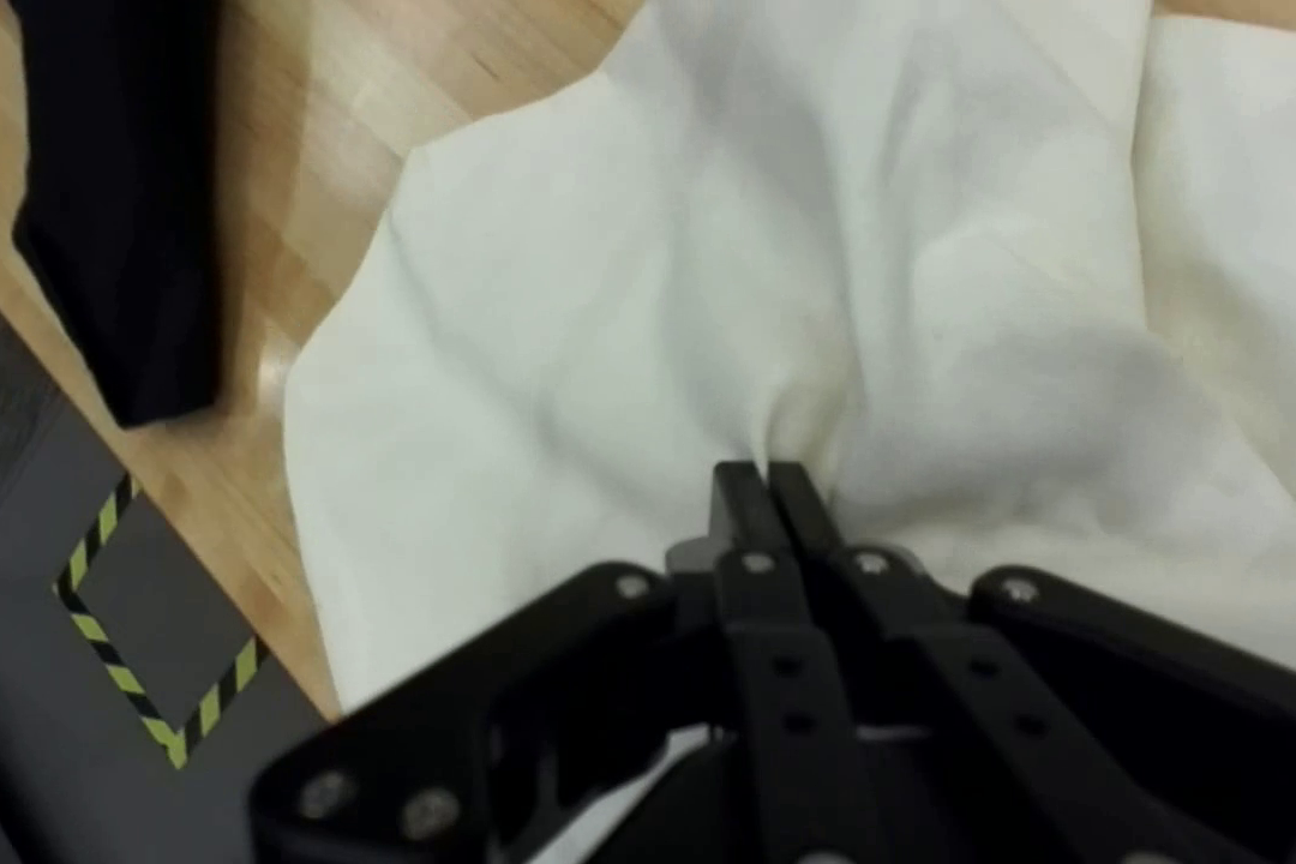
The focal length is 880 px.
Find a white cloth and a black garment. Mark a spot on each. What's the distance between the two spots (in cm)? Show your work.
White cloth: at (935, 247), depth ≈ 16.3 cm
Black garment: at (113, 223), depth ≈ 30.3 cm
Gap across the image ≈ 23.4 cm
Depth gap = 30.3 - 16.3 = 14.0 cm
Distance = √(gap across the image² + depth gap²) = √(23.4² + 14.0²) = 27.3 cm
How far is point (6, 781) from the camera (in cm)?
190.5
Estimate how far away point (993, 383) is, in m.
0.154
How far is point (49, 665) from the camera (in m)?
1.816
